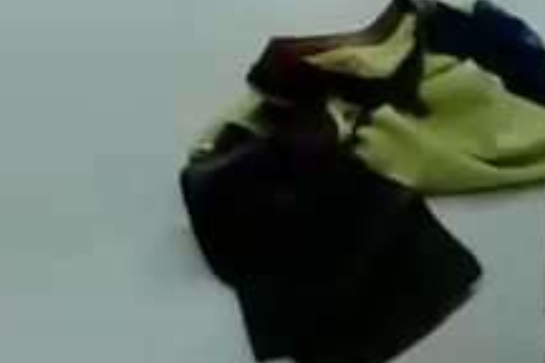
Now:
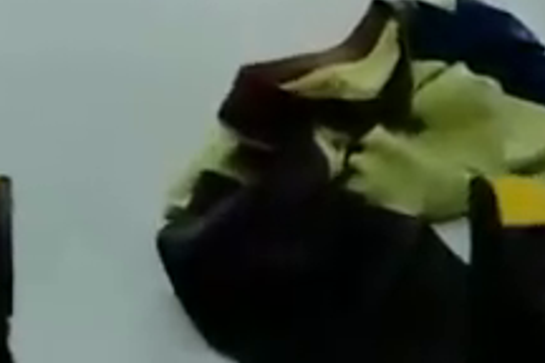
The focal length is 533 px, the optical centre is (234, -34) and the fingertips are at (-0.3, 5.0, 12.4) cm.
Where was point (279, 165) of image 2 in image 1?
[294, 126]
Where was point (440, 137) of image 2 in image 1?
[443, 121]
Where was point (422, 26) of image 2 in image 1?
[439, 24]
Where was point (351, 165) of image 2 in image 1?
[359, 134]
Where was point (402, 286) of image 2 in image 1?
[394, 244]
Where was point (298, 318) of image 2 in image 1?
[294, 258]
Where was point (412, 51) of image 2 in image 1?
[426, 44]
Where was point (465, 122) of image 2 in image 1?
[466, 111]
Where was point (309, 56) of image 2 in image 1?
[332, 37]
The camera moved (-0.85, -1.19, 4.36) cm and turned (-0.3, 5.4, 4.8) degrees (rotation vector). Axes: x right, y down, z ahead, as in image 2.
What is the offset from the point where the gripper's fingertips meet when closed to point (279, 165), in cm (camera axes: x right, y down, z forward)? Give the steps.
In image 1: (294, 126)
Lens distortion: too large to triangulate
Depth by eye ≈ 24.7 cm
Right of the camera ≈ 2.2 cm
Down from the camera ≈ 9.7 cm
From the fingertips = (right, down, depth) − fingertips = (2.2, 9.7, 24.7) − (-0.3, 5.0, 12.4) = (2.5, 4.7, 12.3) cm
Between the fingers? no
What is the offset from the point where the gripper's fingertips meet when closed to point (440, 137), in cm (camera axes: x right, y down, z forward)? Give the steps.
In image 1: (443, 121)
Lens distortion: large, but it mostly cancels out here
Without the rotation = (443, 121) rotated by (0.3, -5.4, -4.8) degrees = (398, 98)
Disparity in x = 398 − 440 = -42 px
Pixels from centre = 398 − 234 = 164 px
Depth = (focal length × move right − pixels from centre × move ahead) ÷ disparity = (533 × (-0.85) − 164 × 4.36) ÷ (-42) = (-453.05 − 715.04) ÷ (-42) = -1168.09 ÷ (-42) = 27.8 cm
Right of the camera ≈ 11.8 cm
Down from the camera ≈ 9.8 cm
From the fingertips = (right, down, depth) − fingertips = (11.8, 9.8, 27.8) − (-0.3, 5.0, 12.4) = (12.1, 4.8, 15.4) cm
Between the fingers? no
